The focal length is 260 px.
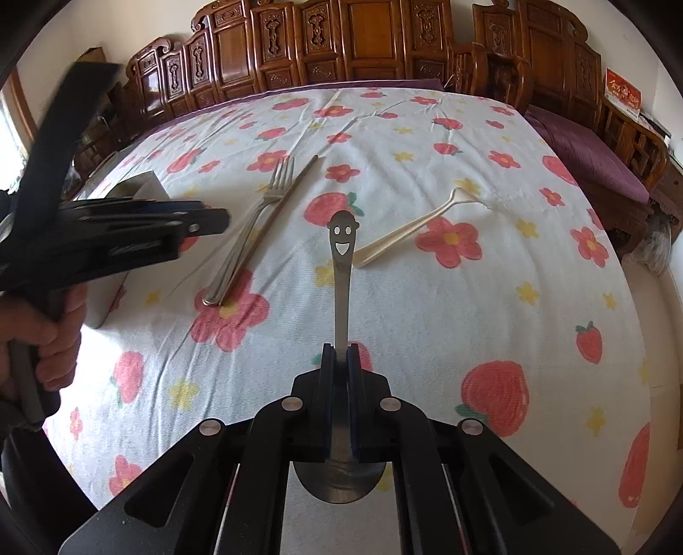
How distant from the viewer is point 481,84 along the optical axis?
432 millimetres

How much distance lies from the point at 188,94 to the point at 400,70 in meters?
1.187

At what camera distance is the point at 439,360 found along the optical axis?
0.148 meters

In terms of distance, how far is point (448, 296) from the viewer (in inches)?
6.71

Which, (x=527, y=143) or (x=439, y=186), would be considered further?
(x=527, y=143)

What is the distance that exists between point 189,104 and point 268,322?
1.677m

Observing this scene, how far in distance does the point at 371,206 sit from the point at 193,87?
1.597m

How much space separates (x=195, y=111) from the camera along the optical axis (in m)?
1.111

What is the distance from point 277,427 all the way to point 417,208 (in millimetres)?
208

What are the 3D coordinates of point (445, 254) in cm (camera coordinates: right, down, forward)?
(8.1, -2.6, 18.9)

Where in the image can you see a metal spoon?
[342, 256]

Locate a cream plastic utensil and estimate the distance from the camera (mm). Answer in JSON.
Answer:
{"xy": [402, 233], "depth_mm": 204}

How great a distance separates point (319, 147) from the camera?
12.01 inches

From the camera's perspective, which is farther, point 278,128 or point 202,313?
point 278,128

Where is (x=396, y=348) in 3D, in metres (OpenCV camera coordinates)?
(0.034, 0.037, 0.156)

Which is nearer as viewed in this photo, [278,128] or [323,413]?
[323,413]

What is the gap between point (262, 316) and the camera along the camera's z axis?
0.180 meters

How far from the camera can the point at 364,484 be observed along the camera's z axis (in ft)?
0.277

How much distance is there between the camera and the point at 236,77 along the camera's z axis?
95.7 cm
